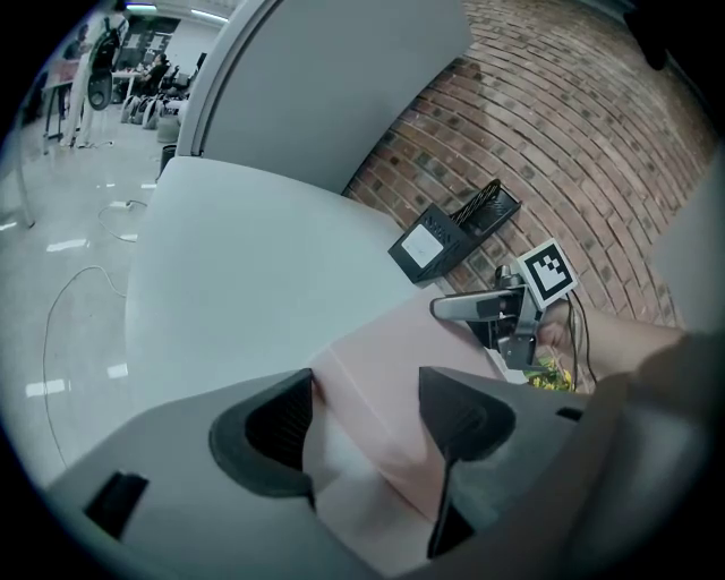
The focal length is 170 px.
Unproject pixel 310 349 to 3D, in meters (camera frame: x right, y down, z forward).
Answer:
(-0.042, 0.048, 0.125)

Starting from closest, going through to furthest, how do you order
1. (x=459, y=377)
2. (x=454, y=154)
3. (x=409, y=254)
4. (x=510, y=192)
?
1. (x=459, y=377)
2. (x=409, y=254)
3. (x=510, y=192)
4. (x=454, y=154)

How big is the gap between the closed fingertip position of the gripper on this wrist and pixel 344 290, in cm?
10.1

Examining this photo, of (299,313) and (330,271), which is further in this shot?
(330,271)

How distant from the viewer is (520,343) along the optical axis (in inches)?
6.30

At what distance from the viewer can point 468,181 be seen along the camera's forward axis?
0.421 metres

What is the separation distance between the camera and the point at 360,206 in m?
0.443

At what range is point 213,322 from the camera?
89 mm

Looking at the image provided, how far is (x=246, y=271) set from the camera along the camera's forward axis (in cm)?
12.7

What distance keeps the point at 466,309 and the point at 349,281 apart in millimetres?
138

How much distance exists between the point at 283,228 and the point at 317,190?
193 mm

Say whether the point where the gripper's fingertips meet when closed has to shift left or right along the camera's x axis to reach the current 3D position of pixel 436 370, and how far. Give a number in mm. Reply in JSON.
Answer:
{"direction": "right", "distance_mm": 28}

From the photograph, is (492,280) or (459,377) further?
(492,280)

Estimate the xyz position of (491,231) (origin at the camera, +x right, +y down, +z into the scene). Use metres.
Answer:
(0.327, -0.144, 0.374)

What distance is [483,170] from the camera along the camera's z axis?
387 mm

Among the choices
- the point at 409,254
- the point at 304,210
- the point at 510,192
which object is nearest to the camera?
the point at 304,210

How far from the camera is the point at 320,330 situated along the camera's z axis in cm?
14.1

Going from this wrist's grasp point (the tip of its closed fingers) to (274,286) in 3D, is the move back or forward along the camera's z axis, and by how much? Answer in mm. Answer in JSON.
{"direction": "forward", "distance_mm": 28}

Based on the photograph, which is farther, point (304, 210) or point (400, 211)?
point (400, 211)

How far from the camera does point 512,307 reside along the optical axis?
15.7 cm

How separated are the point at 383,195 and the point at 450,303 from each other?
559mm

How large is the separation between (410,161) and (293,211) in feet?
1.676

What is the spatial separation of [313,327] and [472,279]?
0.495 metres

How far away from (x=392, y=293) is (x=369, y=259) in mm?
67

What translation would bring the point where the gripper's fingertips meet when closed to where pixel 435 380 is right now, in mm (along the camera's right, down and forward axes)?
(27, -7, -35)

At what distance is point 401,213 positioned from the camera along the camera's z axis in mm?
570

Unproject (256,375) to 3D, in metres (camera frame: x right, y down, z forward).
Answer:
(-0.068, 0.055, 0.089)
